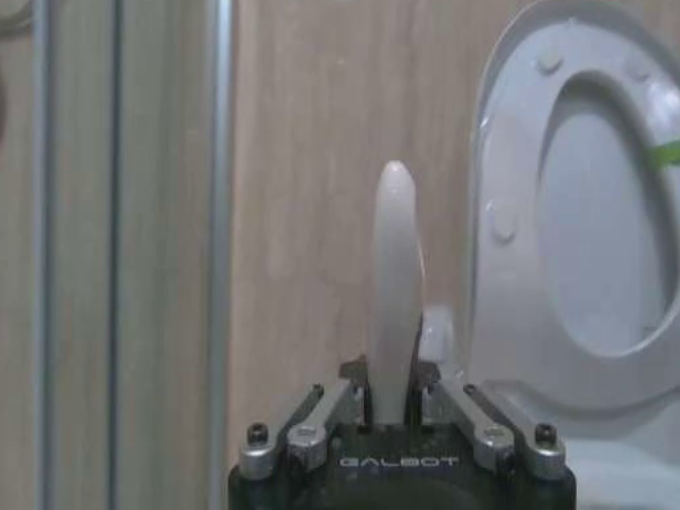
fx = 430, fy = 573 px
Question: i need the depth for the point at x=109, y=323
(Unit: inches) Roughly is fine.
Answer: 22

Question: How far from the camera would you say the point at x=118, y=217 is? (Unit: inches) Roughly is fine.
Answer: 22

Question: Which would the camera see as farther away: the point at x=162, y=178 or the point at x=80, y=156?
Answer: point at x=162, y=178

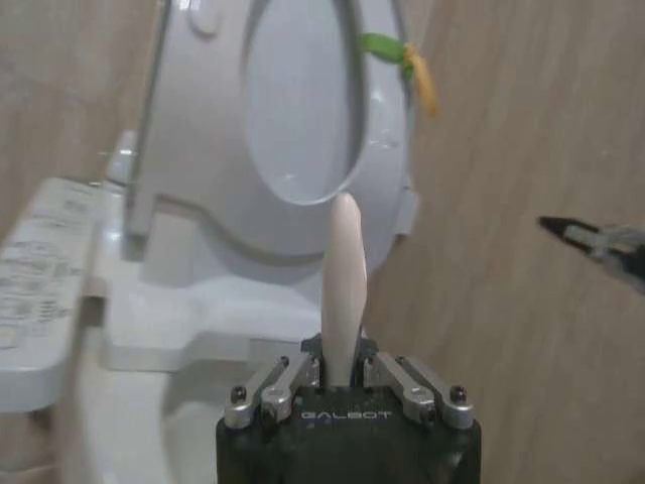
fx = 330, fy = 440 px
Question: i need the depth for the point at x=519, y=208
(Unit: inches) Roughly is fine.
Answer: 28

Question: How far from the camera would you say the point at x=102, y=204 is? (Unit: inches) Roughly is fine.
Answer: 17

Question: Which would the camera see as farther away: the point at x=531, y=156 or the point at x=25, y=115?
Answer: point at x=531, y=156

